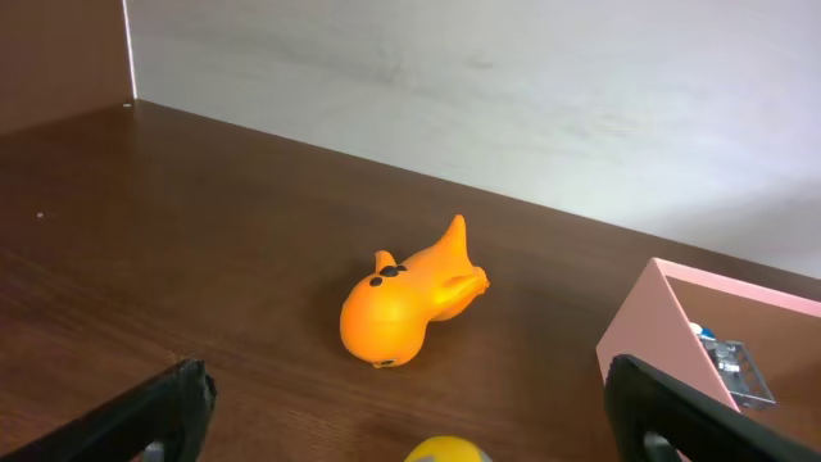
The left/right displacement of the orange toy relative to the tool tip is 0.4 cm to the right.
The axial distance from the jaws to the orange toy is 17.8 cm.
